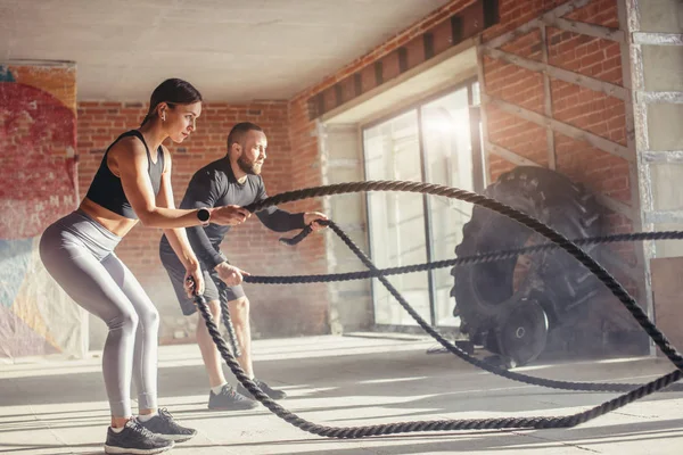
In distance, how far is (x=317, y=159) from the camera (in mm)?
11234

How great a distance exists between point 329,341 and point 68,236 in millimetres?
6774

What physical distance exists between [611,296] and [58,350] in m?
5.42

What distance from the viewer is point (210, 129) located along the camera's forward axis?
11703mm

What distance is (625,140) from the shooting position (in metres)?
6.24

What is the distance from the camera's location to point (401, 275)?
1044cm

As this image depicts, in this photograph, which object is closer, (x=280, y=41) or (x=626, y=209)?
(x=626, y=209)

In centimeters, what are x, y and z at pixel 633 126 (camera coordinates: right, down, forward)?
(195, -67, 617)

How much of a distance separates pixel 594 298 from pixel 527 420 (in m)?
3.49

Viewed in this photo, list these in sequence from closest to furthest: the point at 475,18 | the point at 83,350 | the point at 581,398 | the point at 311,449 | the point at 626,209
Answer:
the point at 311,449
the point at 581,398
the point at 626,209
the point at 475,18
the point at 83,350

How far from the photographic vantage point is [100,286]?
3.35 m

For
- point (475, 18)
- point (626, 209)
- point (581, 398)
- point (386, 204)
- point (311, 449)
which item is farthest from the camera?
point (386, 204)

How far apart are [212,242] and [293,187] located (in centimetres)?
724

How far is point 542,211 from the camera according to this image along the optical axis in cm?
634

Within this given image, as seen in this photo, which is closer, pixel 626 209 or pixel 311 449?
pixel 311 449

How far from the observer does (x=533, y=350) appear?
609 centimetres

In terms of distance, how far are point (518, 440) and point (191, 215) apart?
1.39 m

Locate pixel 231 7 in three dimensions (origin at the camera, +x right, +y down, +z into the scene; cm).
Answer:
(-94, -188, 789)

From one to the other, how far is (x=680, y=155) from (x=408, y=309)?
2.56 metres

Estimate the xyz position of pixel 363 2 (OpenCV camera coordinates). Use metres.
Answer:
(0.19, -1.94, 7.96)

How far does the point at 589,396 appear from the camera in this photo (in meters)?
4.37

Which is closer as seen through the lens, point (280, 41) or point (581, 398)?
point (581, 398)

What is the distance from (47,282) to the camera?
911 cm
